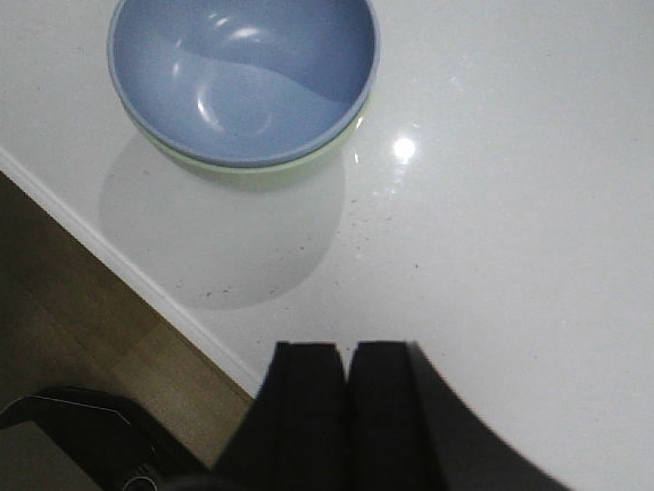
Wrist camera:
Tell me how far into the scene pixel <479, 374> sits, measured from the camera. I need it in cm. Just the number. 29.4
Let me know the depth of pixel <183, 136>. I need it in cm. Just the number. 30.6
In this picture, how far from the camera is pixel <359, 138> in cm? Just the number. 34.6
